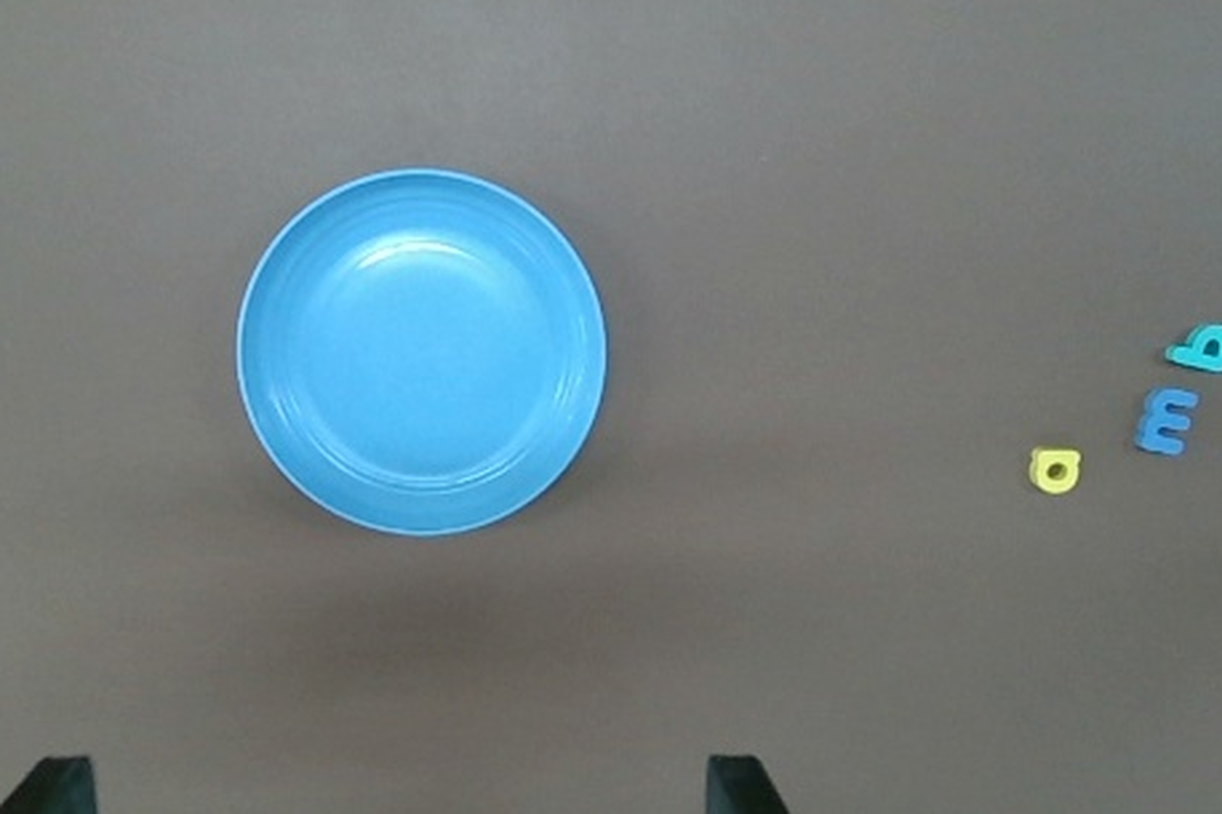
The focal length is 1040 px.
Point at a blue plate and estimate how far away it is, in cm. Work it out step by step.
Location: (422, 321)
Endpoints: (238, 352), (604, 352)
Span in pixels = 604 - 238 = 366 px
Actual span ≈ 19.6 cm
Depth = focal length * actual span / span in pixels = 1040 * 19.6 / 366 = 55.7 cm
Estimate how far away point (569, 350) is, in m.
0.564
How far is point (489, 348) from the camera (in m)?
0.571
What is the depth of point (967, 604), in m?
0.598
